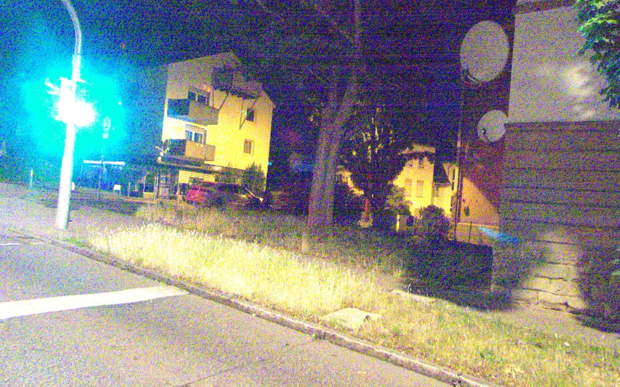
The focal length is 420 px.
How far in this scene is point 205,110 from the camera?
103 feet

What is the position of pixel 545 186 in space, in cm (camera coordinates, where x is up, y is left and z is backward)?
(12, -389, -664)

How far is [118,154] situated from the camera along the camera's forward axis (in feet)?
110

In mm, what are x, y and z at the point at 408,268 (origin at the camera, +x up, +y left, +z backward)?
(-1588, -2186, -9143)

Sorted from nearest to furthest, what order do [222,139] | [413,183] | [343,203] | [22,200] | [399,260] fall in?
[399,260] < [22,200] < [343,203] < [222,139] < [413,183]

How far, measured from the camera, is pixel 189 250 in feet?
23.9

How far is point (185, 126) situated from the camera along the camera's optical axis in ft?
104

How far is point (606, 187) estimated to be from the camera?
6.12 m

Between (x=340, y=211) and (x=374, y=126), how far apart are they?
4.50 m

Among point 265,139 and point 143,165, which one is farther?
point 265,139

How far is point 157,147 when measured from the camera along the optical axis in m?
29.7

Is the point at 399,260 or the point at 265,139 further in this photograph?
the point at 265,139

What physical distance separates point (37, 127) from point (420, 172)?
36174mm

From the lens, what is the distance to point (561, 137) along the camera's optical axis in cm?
652

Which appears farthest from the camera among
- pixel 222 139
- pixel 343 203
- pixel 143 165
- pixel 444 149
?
pixel 444 149

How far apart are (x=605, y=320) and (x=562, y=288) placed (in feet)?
2.36

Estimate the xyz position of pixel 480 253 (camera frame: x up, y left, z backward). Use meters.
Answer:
(-1.91, -5.63, -13.44)

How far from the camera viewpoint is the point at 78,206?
14.5 m

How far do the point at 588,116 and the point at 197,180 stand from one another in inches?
1166

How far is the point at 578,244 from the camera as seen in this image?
20.7 ft

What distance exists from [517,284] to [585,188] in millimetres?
1828

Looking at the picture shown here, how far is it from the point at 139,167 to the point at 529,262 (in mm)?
30114

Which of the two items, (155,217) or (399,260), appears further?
(155,217)
